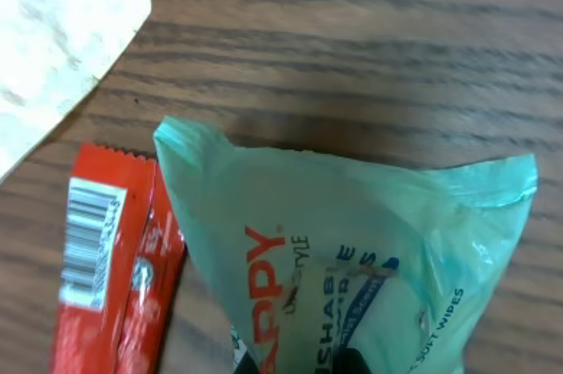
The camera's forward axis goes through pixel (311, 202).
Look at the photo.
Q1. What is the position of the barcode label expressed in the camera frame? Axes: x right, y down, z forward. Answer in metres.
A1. (-0.056, -0.001, 0.120)

